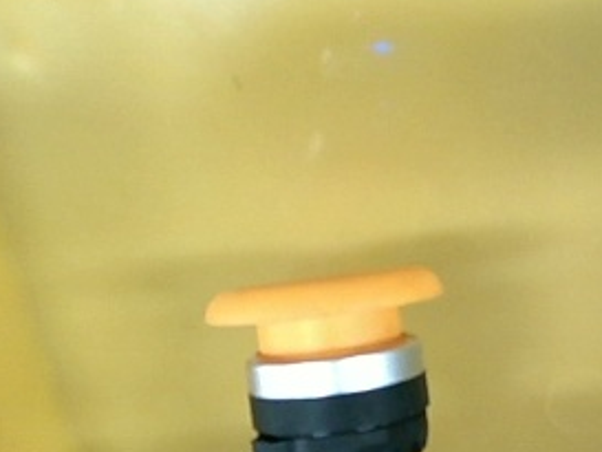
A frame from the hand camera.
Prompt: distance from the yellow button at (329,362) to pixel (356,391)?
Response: 0.6 cm

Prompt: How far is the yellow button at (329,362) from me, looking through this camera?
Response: 13.5 cm

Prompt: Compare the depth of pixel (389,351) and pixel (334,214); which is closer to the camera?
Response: pixel (389,351)

